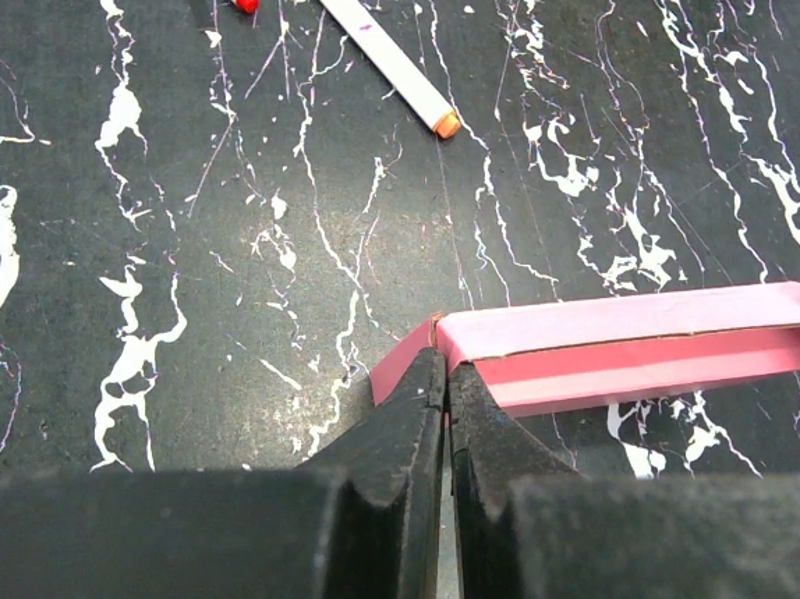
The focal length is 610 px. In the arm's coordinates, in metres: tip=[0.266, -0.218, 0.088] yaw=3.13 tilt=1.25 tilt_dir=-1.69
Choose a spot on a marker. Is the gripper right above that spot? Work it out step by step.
Marker: at (429, 105)
Going straight down, the gripper lands at: (383, 419)
Error right in the picture ≈ 0.012 m
Error up in the picture ≈ 0.134 m
Picture right, in the arm's axes = (cos(yaw), sin(yaw)) = (cos(3.13), sin(3.13)) = (-1.000, 0.012)
Picture up, in the arm's axes = (-sin(yaw), cos(yaw)) = (-0.012, -1.000)
Move = error right × picture right + error up × picture up = 0.012 × (-1.000, 0.012) + 0.134 × (-0.012, -1.000) = (-0.014, -0.134) m
Goal = tip + move = (0.266, -0.218) + (-0.014, -0.134) = (0.252, -0.352) m
Length of the move = √((-0.014)² + (-0.134)²) = 0.135 m
Lined up (within 0.02 m)? 0.135 ≥ 0.02, so no
